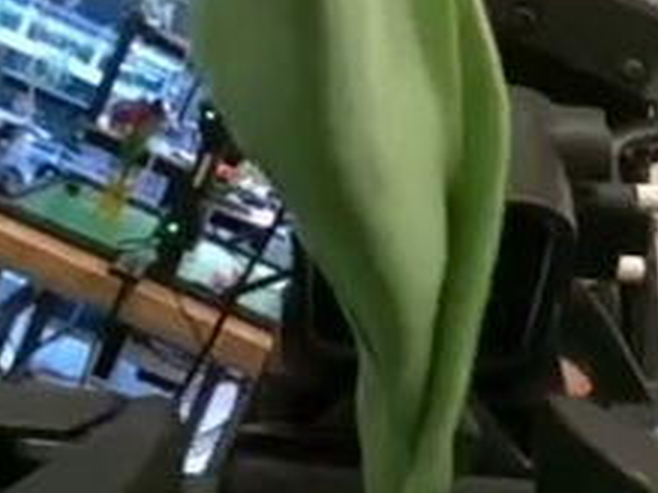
In the real scene, the point at column 127, row 31 and the point at column 407, row 416 are separated by 4.39 metres, point to point.
The range from the camera to the point at column 425, row 70 is 0.10 metres.
Relative to the camera, the point at column 127, row 31 sits at a depth of 4.29 metres.
Seen from the camera, of the point at column 557, row 473 and the point at column 19, row 79 the further one is the point at column 19, row 79.
The estimated depth of the point at column 217, row 308 from the camera is 1.92 metres.
The camera is separated from the point at column 407, row 416 by 0.11 metres.
The distance separating the point at column 425, row 70 and the point at column 19, row 79 is roughly 4.46 metres.
The distance separating the point at column 196, row 347 and the point at column 217, row 308 is roughly 0.13 metres.
